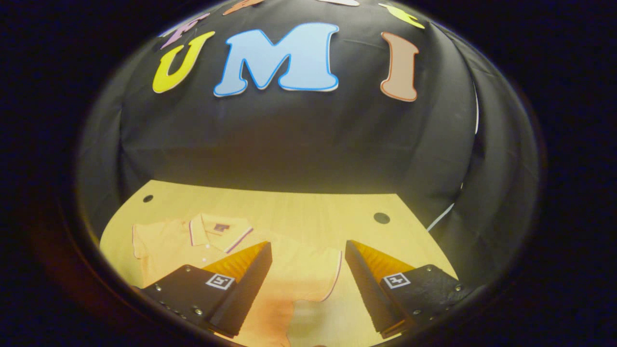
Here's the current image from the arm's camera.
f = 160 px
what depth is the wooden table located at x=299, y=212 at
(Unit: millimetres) It's 446 mm away.
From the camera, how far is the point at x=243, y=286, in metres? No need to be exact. Roughly 0.07 m.
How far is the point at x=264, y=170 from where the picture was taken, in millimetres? 496 mm from the camera.
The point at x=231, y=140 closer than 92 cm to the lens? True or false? true
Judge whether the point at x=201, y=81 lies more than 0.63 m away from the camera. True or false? false
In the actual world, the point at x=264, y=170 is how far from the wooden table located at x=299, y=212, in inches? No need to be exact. 8 in
